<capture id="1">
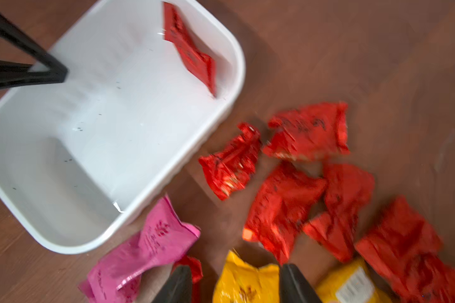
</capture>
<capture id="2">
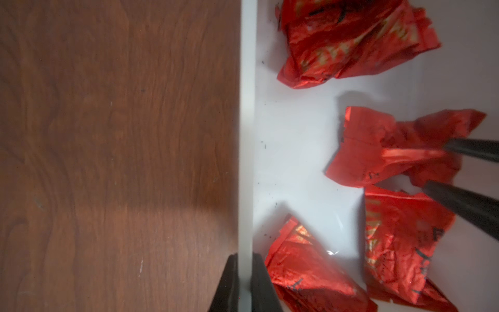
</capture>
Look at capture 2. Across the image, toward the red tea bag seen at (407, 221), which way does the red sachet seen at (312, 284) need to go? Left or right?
Right.
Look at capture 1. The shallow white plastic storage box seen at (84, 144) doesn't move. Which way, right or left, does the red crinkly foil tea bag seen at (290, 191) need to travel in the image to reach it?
Left.
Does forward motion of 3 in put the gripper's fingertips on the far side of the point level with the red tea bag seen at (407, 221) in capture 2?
Yes.
